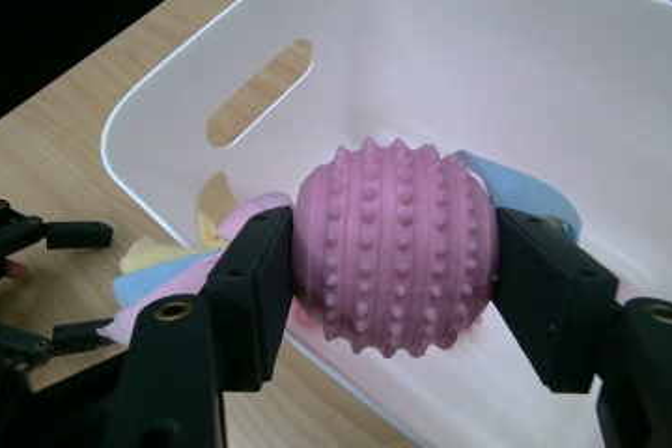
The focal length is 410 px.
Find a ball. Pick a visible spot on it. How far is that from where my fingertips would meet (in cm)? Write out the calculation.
Where the fingertips would meet: at (391, 247), depth ≈ 11.2 cm
Ball: at (394, 252), depth ≈ 8.9 cm
Forward = object depth - fingertip depth = 8.9 - 11.2 = -2.3 cm
Right of the fingertips ≈ -0.1 cm
Down from the fingertips ≈ 0.0 cm
Total distance = √(forward² + right² + down²) = √((-2.3)² + (-0.1)² + 0.0²) = 2.3 cm
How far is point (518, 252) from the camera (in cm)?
8.8
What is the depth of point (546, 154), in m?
0.243
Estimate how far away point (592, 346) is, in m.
0.074
